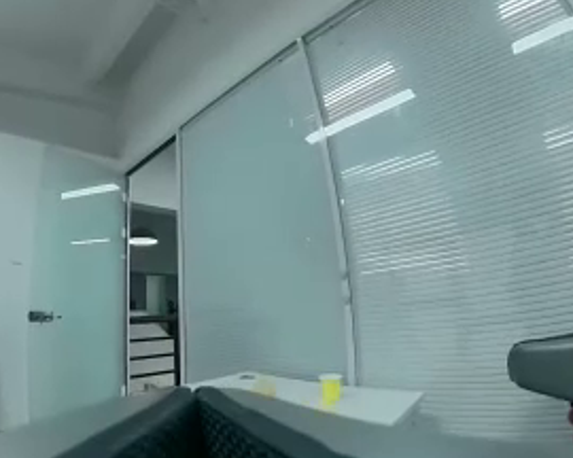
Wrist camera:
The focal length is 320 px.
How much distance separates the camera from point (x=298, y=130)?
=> 1.55 meters
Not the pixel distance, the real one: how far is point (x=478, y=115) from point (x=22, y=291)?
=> 2.82 meters
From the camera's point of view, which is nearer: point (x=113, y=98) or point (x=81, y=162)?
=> point (x=81, y=162)
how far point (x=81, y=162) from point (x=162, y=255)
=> 1.28 meters
